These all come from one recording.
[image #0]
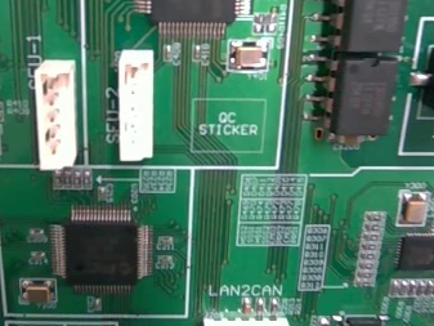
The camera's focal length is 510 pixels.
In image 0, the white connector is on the left.
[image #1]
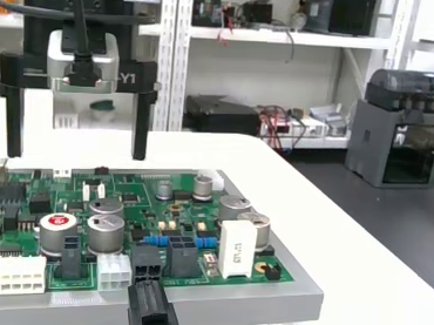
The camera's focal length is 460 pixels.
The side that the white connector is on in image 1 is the left.
